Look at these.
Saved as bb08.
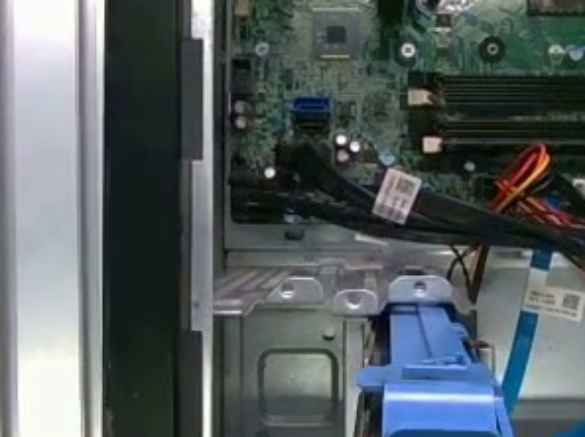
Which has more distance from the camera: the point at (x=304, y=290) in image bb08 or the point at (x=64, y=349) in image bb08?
point at (x=64, y=349) in image bb08
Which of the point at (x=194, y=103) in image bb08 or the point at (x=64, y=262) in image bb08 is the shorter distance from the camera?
point at (x=194, y=103) in image bb08
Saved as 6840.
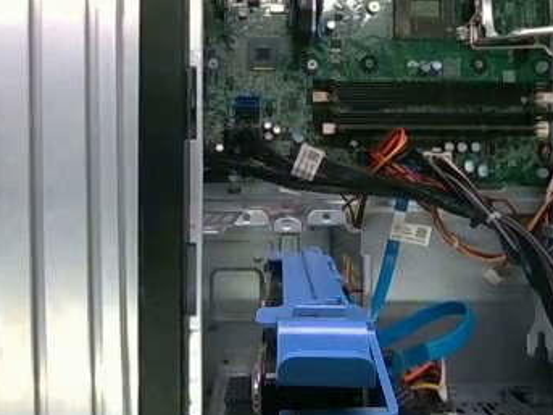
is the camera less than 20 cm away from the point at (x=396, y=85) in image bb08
no
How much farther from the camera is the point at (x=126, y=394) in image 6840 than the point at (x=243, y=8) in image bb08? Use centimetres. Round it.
10
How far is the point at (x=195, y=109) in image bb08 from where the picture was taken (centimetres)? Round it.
21
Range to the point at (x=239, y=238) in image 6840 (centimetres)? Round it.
45
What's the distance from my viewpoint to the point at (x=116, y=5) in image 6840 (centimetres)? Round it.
44
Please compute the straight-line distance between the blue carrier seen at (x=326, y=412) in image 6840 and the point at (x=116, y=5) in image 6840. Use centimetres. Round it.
39
